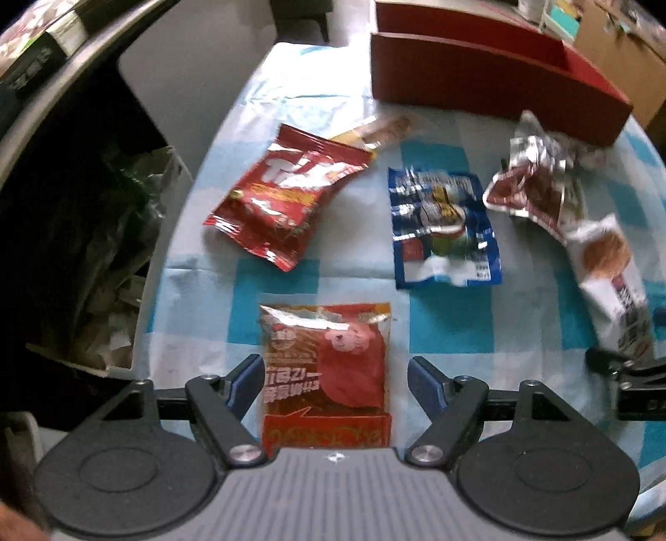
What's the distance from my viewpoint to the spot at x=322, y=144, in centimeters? 21.0 cm
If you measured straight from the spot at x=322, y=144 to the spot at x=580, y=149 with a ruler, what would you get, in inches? 9.7 in
